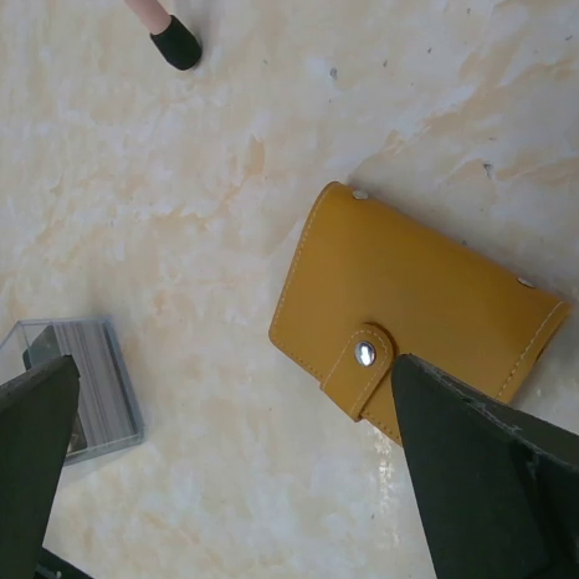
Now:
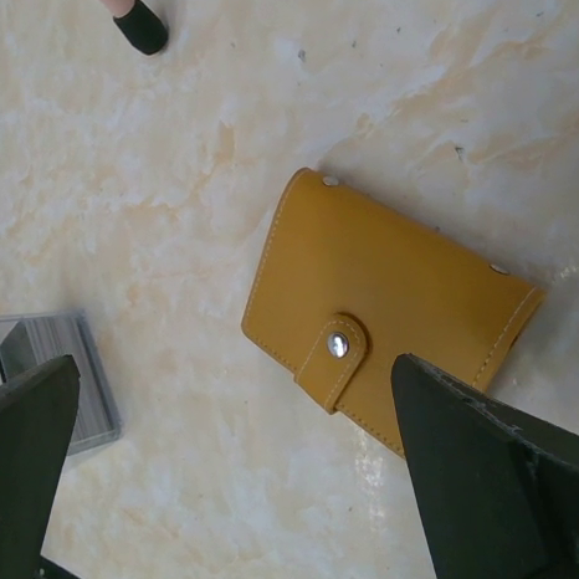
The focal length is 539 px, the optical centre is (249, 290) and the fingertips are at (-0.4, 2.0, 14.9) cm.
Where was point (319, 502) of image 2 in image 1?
[342, 509]
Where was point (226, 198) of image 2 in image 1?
[256, 209]
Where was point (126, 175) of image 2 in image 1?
[156, 186]
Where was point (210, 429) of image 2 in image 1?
[234, 435]
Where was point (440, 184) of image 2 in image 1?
[468, 199]
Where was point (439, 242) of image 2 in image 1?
[466, 256]
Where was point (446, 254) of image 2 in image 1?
[474, 267]
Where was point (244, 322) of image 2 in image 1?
[271, 330]
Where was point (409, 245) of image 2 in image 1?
[437, 258]
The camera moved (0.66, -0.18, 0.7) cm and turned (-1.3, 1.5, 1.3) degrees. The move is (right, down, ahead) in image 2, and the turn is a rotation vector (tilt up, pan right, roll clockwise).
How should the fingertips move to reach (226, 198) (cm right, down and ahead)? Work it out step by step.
Match in image 1: (256, 209)
Lens distortion: small
Corrected for the turn = (256, 209) rotated by (1.3, -1.5, -1.3) degrees = (240, 196)
Disparity in x = 240 - 226 = 14 px
Pixels from centre = 240 - 249 = -9 px
Depth = (focal length * move right - pixels from centre * move ahead) / disparity = (539 * 0.66 - (-9) * 0.7) / 14 = (355.74 - (-6.3)) / 14 = 362.04 / 14 = 25.9 cm
Right of the camera = (x - centre x) * depth / focal length = (226 - 249) * 25.9 / 539 = -1.1 cm
Down from the camera = (y - centre y) * depth / focal length = (198 - 290) * 25.9 / 539 = -4.4 cm
From the fingertips = (right, down, depth) - fingertips = (-1.1, -4.4, 25.9) - (-0.4, 2.0, 14.9) = (-0.7, -6.4, 11.0) cm
Between the fingers? no
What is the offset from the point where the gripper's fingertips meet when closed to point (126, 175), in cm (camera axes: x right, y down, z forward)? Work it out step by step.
Match in image 1: (156, 186)
Lens distortion: small, but the shift is too small to rely on once the turn is undone
Depth ≈ 32.5 cm
Right of the camera = (x - centre x) * depth / focal length = (126 - 249) * 32.5 / 539 = -7.4 cm
Down from the camera = (y - centre y) * depth / focal length = (175 - 290) * 32.5 / 539 = -6.9 cm
From the fingertips = (right, down, depth) - fingertips = (-7.4, -6.9, 32.5) - (-0.4, 2.0, 14.9) = (-7.0, -8.9, 17.6) cm
Between the fingers? no
